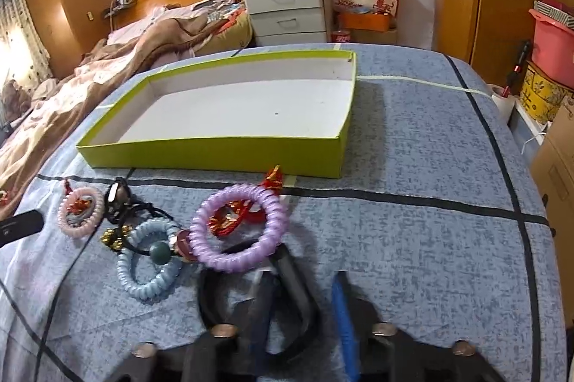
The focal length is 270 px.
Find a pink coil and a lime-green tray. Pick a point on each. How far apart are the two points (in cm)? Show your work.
Pink coil: pixel (246, 260), depth ≈ 11.7 cm
Lime-green tray: pixel (254, 112), depth ≈ 22.7 cm
Gap across the image ≈ 11.5 cm
Depth gap = 22.7 − 11.7 = 11.0 cm
Straight-line distance = √(gap across the image² + depth gap²) = √(11.5² + 11.0²) = 15.9 cm
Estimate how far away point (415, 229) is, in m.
0.138
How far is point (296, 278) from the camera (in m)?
0.118
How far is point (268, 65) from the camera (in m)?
0.254
